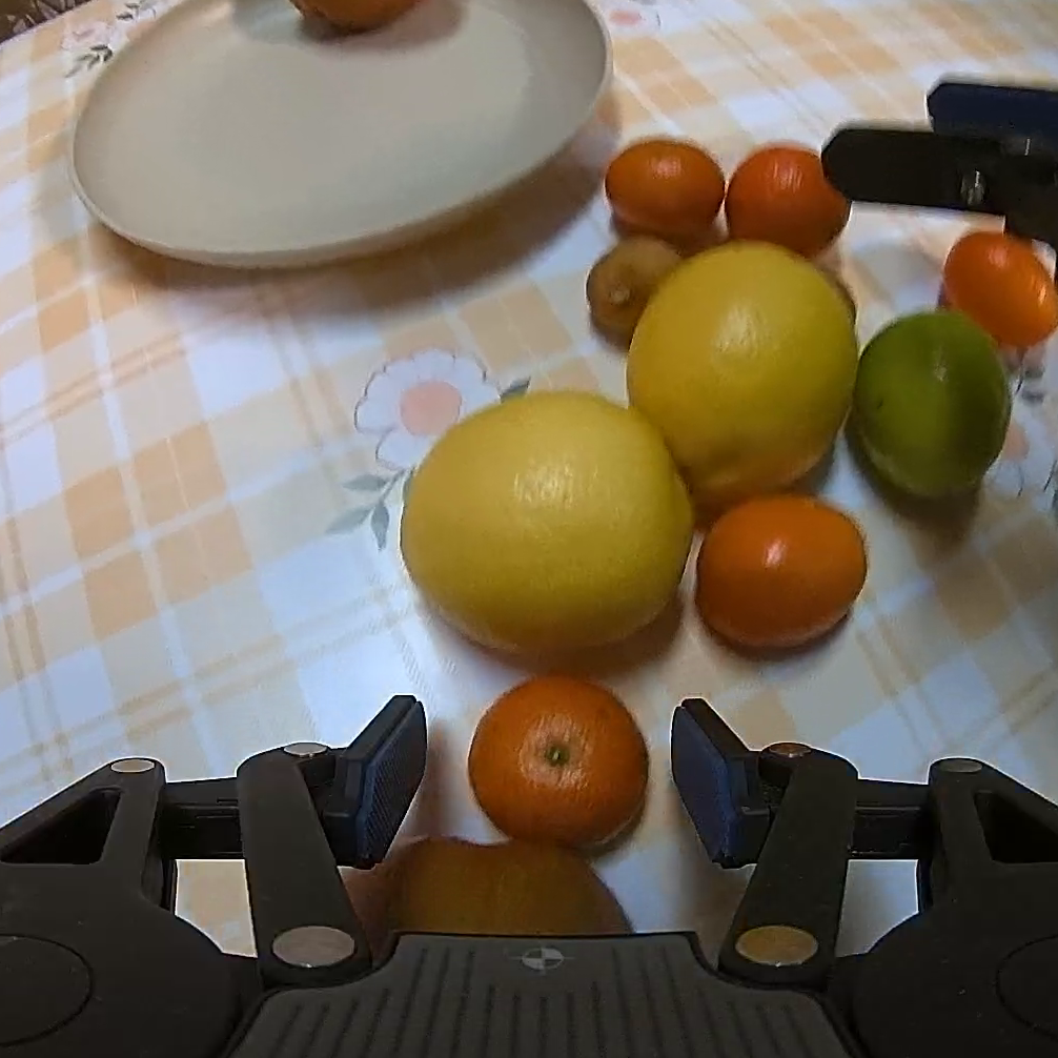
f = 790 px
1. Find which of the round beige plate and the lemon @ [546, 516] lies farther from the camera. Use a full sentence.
Between the round beige plate and the lemon @ [546, 516], the greater distance from the camera belongs to the round beige plate.
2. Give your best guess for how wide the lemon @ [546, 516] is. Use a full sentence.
A grasp on the lemon @ [546, 516] requires a jaw opening of about 6.0 centimeters.
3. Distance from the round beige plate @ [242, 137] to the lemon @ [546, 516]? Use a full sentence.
The lemon @ [546, 516] and the round beige plate @ [242, 137] sit about 20.2 centimeters from each other.
